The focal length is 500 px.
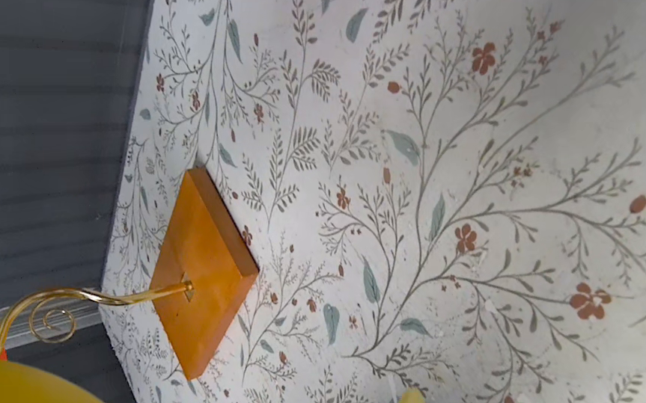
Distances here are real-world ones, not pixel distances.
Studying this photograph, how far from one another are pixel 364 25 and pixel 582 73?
0.14m

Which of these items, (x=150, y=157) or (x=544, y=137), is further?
(x=150, y=157)

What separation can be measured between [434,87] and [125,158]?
0.50 metres

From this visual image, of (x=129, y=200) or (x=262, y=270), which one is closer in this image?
(x=262, y=270)

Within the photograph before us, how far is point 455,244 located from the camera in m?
0.29

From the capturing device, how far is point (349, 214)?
36.0 cm

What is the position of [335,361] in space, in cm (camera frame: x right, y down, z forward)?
(1.1, 12.2, 39.6)

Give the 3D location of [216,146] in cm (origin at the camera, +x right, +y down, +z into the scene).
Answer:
(-9.6, -4.4, 49.6)

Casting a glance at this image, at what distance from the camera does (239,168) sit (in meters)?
0.47

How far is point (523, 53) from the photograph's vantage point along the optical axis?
245mm

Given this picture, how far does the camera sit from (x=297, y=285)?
42.3cm

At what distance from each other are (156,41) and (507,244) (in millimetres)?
432

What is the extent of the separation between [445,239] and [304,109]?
0.15 metres

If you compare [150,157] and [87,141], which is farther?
[87,141]

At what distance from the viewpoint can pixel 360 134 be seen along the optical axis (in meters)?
0.34

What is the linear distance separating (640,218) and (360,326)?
21.0cm

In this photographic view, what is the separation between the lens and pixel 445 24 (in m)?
0.28

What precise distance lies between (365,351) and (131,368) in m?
0.58

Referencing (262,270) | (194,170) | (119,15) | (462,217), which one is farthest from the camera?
(119,15)

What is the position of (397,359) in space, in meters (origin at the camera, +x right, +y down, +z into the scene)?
(0.052, 0.105, 0.340)

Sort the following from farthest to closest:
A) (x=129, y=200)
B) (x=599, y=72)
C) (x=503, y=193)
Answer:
(x=129, y=200) > (x=503, y=193) > (x=599, y=72)

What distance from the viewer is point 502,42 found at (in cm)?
25.3

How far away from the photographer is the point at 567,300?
0.24 m
